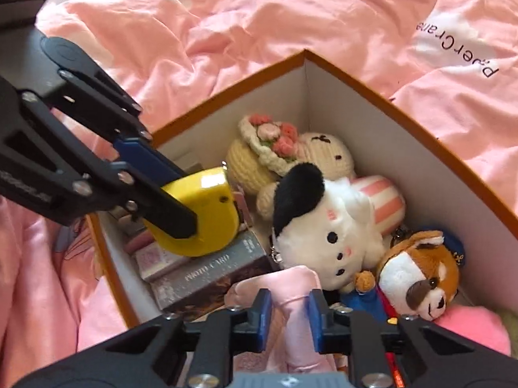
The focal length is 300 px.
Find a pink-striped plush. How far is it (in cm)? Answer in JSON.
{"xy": [379, 197], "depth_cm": 22.1}
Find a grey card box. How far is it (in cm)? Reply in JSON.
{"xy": [213, 276], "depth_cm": 20.5}
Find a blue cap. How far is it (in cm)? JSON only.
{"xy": [454, 246], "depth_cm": 20.1}
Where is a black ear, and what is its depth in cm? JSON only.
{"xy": [300, 195], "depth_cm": 19.7}
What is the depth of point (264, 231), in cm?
24.9
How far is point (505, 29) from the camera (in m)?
0.290
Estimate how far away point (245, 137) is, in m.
0.220
